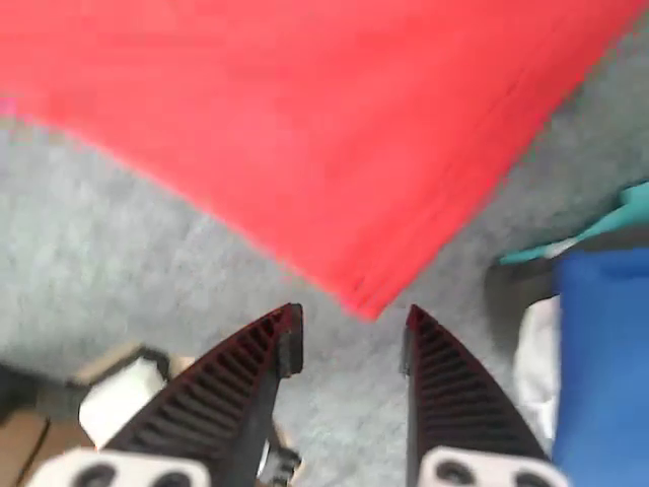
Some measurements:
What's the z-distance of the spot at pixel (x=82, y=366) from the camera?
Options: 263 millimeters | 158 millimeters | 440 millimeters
263 millimeters
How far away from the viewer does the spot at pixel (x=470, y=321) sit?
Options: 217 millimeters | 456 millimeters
217 millimeters
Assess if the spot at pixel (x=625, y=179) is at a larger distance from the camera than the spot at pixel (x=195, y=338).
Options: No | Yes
No
